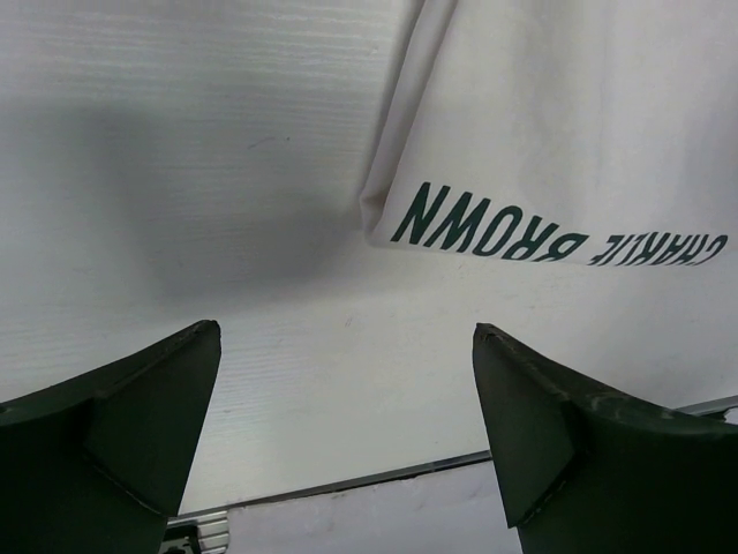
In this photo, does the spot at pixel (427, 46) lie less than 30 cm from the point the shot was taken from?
yes

